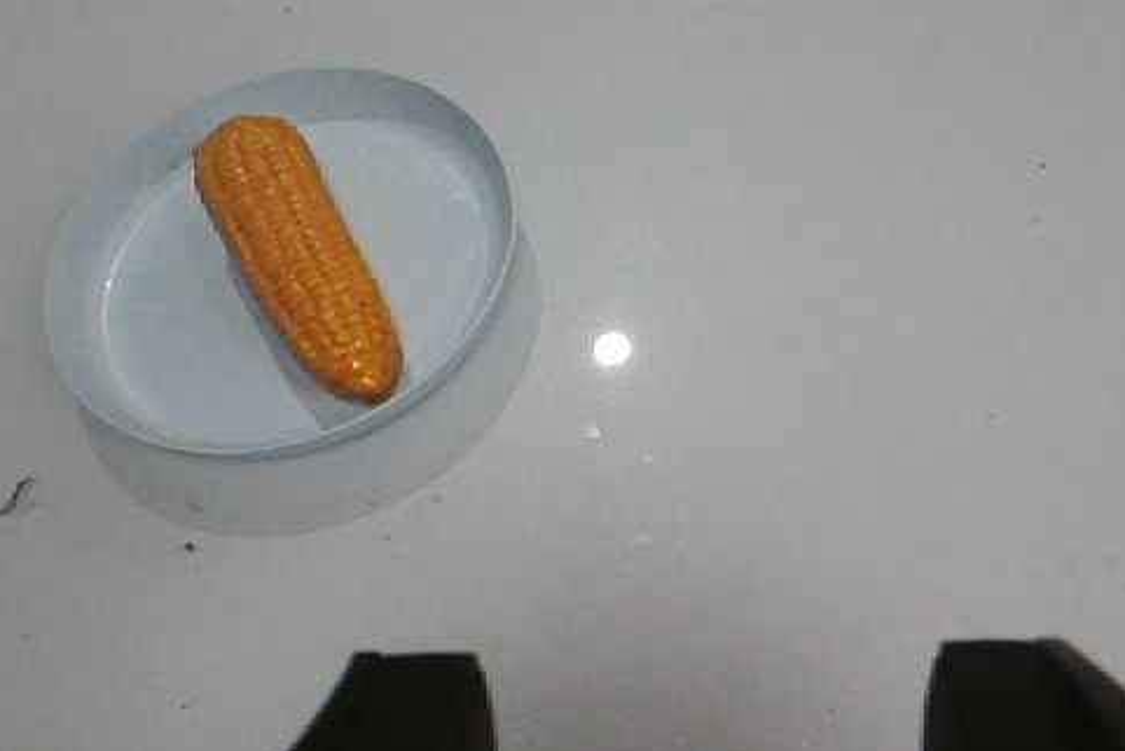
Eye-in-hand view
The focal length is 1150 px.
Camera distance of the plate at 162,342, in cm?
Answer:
Its depth is about 45.1 cm.
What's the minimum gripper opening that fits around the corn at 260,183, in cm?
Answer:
Close to 3.9 cm.
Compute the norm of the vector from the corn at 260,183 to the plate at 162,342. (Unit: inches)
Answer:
approx 3.0 in
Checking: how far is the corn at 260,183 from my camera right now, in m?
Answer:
I'd say 0.432 m.
